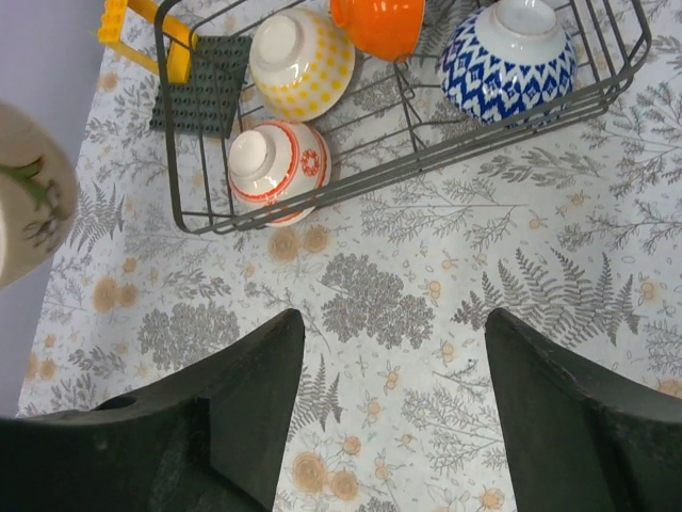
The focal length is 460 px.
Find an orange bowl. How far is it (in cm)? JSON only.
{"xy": [380, 24], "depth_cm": 38.3}
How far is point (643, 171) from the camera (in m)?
0.390
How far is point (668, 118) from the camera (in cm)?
38.7
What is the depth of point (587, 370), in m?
0.092
